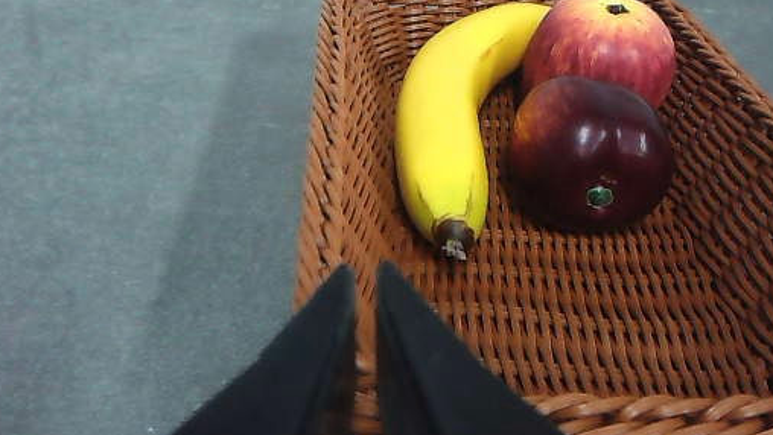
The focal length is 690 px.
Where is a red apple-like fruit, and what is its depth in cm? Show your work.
Position in the image: (601, 46)
Endpoints: (533, 38), (674, 53)
Apparent size = √((674 - 533)² + (53 - 38)²) = 142 px
True size ≈ 6.3 cm
Distance = focal length · true size / apparent size = 690 · 6.3 / 142 = 30.6 cm
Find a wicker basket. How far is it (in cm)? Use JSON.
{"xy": [370, 193], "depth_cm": 27.0}
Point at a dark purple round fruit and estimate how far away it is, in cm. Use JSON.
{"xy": [591, 151], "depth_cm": 26.6}
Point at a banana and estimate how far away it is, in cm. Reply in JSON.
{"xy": [449, 119], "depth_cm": 29.0}
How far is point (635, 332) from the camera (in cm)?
25.1
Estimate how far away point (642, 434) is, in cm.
16.3
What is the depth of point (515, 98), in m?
0.374
